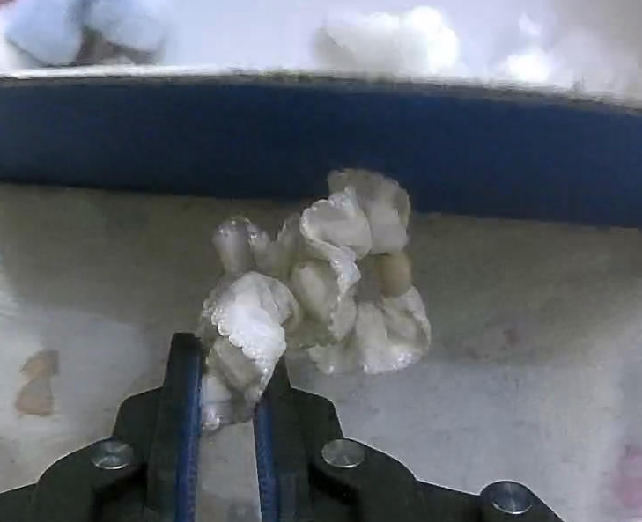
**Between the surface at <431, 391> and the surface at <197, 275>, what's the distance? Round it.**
Roughly 4 in

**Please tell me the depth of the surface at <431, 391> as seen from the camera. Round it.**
Roughly 7 in

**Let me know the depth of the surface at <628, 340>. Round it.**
Roughly 7 in

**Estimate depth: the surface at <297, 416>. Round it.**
Roughly 4 in

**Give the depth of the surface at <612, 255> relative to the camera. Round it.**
Roughly 8 in

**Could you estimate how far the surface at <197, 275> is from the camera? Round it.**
Roughly 8 in

